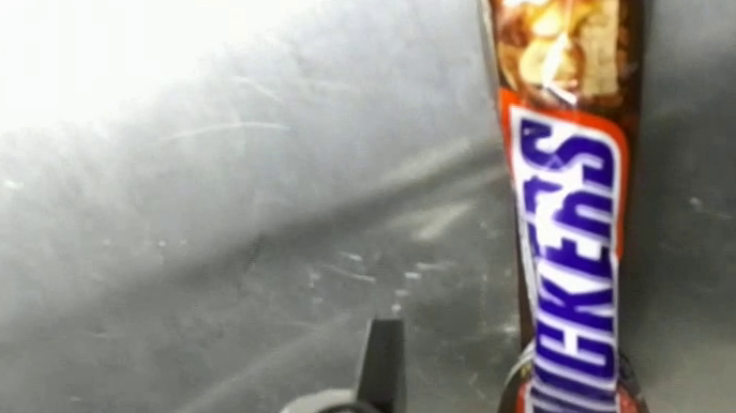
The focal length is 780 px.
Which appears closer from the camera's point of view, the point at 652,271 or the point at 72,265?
the point at 652,271

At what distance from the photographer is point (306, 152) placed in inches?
6.97

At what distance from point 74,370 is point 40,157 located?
0.055 m

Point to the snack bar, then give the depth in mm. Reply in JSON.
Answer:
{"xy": [574, 241], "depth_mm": 142}

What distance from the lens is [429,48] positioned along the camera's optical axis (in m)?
0.166

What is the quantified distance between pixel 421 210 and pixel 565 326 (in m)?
0.045

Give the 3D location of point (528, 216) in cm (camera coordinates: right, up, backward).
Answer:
(3.0, -0.2, -14.5)

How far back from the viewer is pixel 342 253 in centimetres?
18.2

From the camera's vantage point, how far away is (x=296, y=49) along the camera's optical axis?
0.172m

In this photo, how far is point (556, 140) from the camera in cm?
13.9

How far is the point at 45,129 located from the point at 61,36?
0.072ft

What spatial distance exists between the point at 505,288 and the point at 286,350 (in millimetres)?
56

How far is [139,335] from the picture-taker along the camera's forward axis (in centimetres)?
19.8

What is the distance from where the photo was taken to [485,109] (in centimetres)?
16.6

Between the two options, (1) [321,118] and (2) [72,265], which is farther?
(2) [72,265]

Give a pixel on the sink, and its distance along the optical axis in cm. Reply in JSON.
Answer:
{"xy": [199, 241], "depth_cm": 18.8}

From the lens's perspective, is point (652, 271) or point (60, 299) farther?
point (60, 299)

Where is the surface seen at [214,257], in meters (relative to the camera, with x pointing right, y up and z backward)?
(-0.036, -0.012, -0.189)

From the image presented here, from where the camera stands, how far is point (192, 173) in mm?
184
